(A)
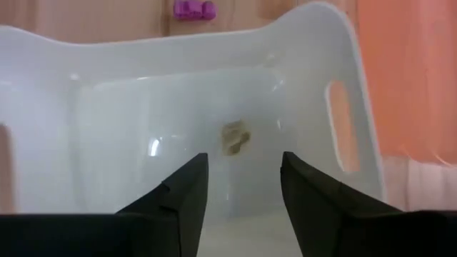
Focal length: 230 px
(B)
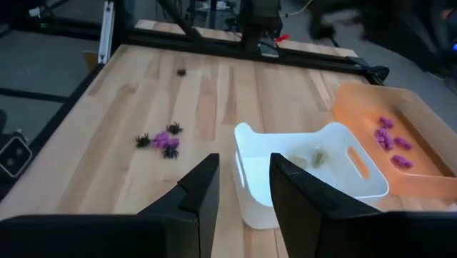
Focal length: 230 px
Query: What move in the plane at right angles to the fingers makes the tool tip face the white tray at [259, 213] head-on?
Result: 28 mm to the right, then 141 mm down
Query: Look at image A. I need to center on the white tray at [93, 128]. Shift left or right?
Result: Left
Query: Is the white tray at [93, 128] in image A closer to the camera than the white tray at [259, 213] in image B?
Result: Yes
